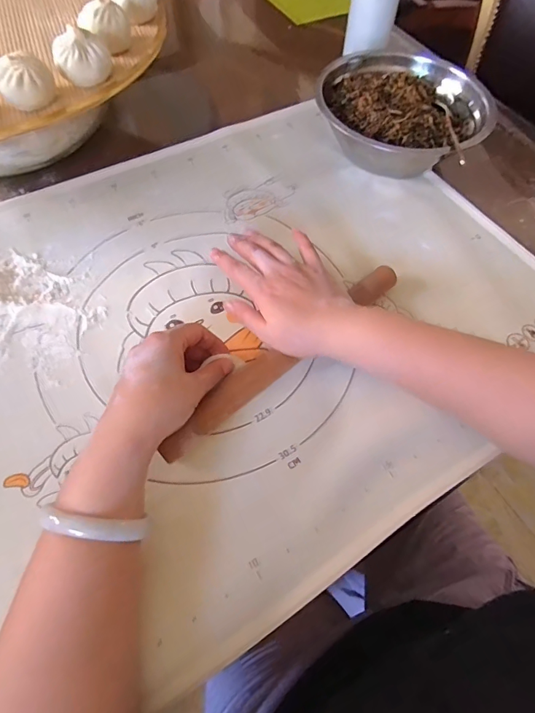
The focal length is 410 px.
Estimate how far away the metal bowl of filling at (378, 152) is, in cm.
50.6
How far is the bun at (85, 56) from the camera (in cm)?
36.2
